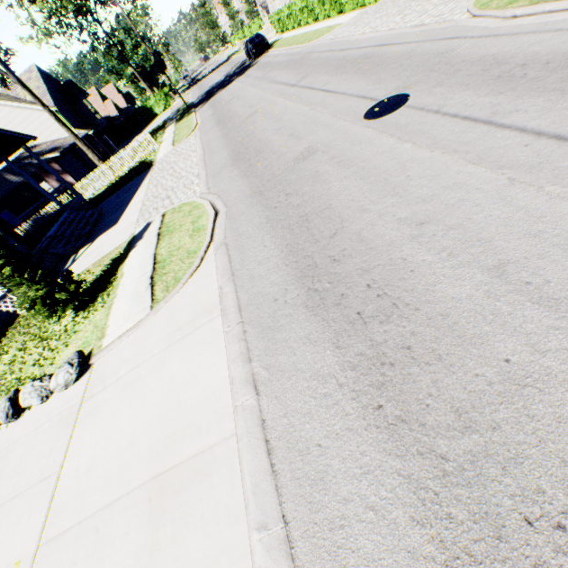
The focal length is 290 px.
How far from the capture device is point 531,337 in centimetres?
264

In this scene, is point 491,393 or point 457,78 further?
point 457,78

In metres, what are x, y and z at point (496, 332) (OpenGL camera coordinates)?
(2.06, -0.47, -2.80)

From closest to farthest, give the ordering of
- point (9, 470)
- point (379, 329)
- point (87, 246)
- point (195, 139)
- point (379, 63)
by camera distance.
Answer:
point (379, 329)
point (9, 470)
point (379, 63)
point (87, 246)
point (195, 139)

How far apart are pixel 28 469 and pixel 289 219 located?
21.4ft

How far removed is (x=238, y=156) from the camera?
10.6 meters

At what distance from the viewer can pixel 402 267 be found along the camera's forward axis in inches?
151

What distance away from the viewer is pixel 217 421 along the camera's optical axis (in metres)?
3.69

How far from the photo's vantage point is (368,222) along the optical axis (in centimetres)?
474

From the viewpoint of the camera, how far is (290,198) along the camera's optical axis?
21.7 feet

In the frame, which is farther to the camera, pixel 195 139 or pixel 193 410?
pixel 195 139

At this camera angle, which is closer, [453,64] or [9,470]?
[9,470]

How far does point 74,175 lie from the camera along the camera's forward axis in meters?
28.6

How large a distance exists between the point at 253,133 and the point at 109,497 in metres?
11.9

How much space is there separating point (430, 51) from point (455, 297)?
8534mm

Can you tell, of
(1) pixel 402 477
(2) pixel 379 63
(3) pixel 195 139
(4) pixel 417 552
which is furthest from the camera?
(3) pixel 195 139

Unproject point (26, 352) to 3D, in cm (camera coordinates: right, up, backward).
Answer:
(-753, -200, -842)

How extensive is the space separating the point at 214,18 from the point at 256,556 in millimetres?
105590

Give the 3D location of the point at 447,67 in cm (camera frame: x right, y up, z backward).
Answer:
(399, 528, -702)

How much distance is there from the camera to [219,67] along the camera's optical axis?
49.7 metres

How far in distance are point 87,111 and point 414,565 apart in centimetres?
5058

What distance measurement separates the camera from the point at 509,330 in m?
2.76

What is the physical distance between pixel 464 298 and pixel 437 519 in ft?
6.80
